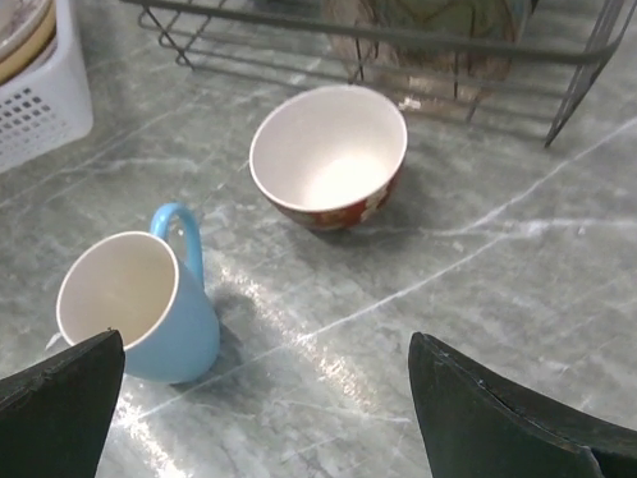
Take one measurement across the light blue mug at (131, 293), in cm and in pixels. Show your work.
True span ≈ 9.6 cm
Edges: (119, 234), (150, 380)
Span in pixels = sqrt((150 - 119)^2 + (380 - 234)^2) = 149 px
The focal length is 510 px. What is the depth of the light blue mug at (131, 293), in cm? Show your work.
Depth = focal length * true span / span in pixels = 510 * 9.6 / 149 = 32.9 cm
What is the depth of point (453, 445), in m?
0.11
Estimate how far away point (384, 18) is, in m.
0.40
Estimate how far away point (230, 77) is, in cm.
51.7
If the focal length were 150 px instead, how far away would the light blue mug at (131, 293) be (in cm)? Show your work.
Depth = focal length * true span / span in pixels = 150 * 9.6 / 149 = 9.7 cm
